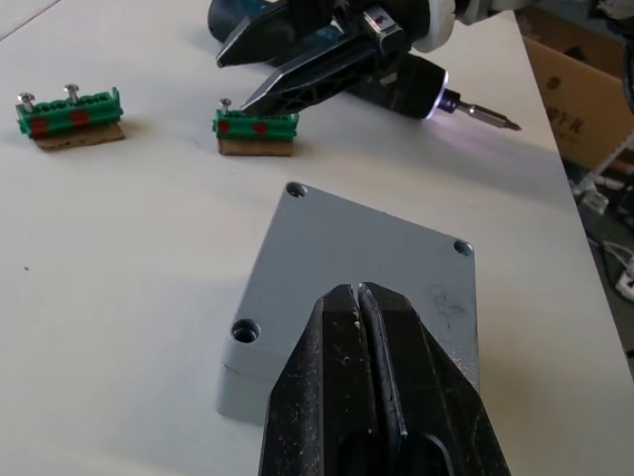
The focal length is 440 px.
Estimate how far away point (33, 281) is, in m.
0.173
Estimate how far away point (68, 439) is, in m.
0.140
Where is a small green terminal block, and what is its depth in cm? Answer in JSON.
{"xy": [45, 119], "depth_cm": 21.2}
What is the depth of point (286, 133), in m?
0.252
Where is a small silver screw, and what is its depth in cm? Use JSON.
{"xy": [70, 87], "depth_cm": 21.4}
